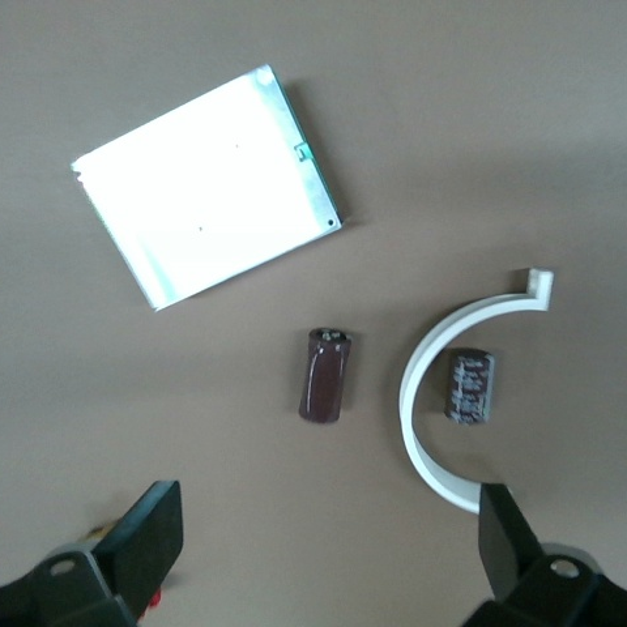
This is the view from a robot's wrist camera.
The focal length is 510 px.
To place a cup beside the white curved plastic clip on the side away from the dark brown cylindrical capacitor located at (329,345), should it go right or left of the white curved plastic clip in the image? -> Right.
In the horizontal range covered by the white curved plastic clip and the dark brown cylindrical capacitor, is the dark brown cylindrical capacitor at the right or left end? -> Left.
